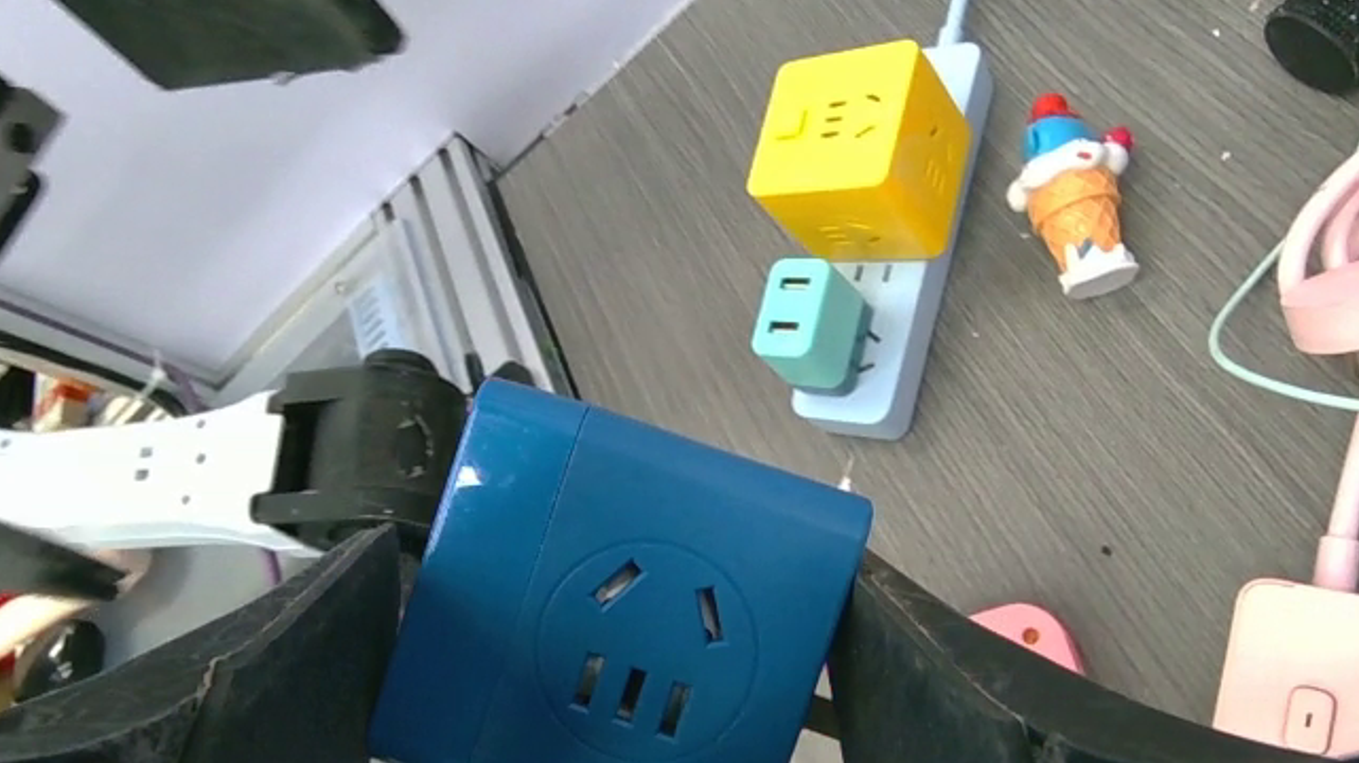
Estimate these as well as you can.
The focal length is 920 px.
Prompt: Planning a pinch grasp: is the yellow cube located at (866, 151) narrower than the 49 mm finger gap? (Y/N)
Response: N

Prompt: Seen from the camera, which is farther off, the yellow cube located at (866, 151) or the blue cube adapter located at (641, 564)? Reply in plain English.
Response: The more distant is the yellow cube.

Prompt: How far does the camera sit from the ice-cream toy located at (1065, 189)? Roughly is fine. Reply in plain English.
Response: Approximately 334 mm.

